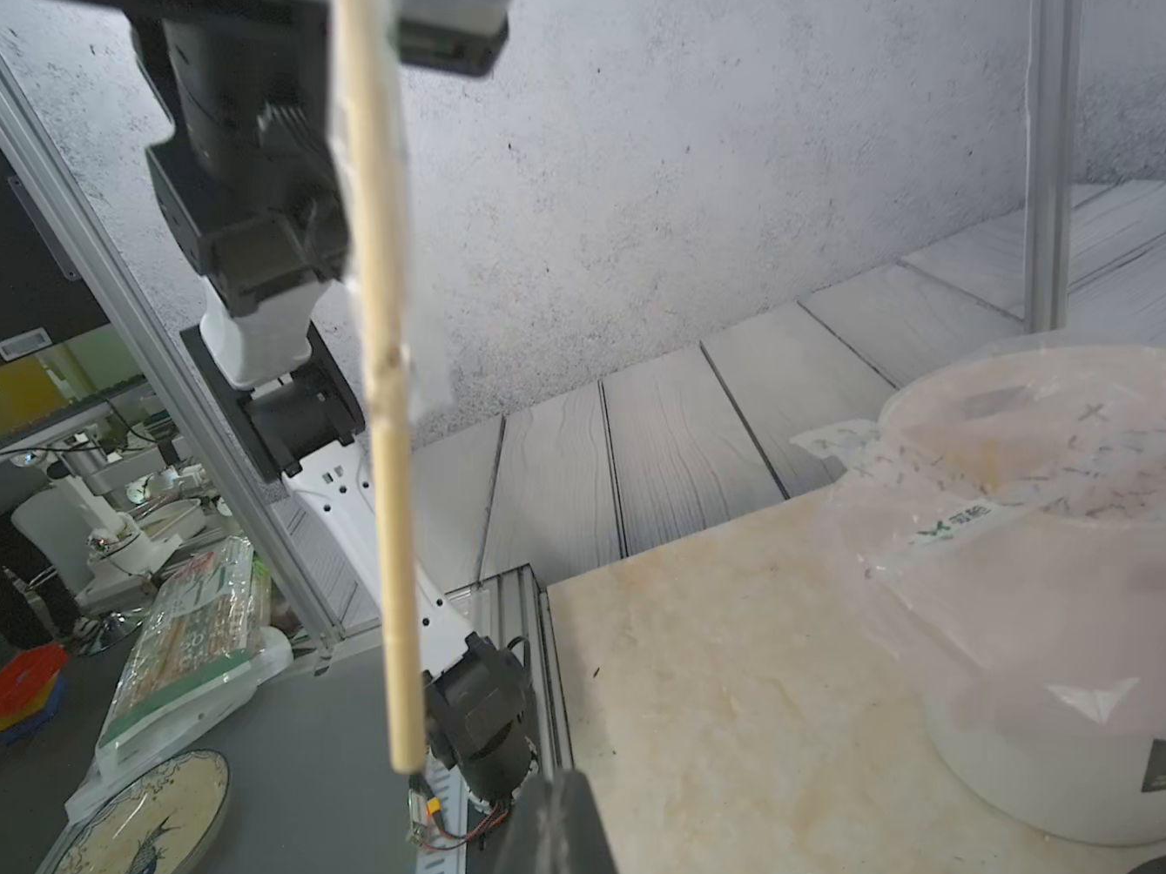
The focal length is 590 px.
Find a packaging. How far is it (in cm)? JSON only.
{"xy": [1112, 534], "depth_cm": 25.7}
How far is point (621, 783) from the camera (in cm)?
49.3
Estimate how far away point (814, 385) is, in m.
0.740
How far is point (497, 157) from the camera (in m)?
0.606
